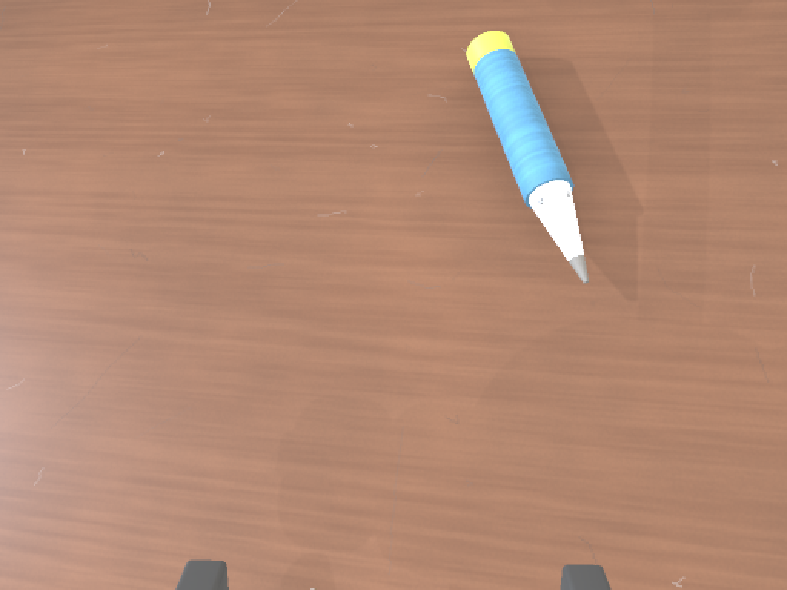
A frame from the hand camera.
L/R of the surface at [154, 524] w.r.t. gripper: left
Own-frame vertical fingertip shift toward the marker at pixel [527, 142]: up
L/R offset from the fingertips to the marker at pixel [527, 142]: right by 0.042 meters
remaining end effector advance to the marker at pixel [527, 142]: 0.100 meters
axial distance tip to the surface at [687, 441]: 0.042 meters
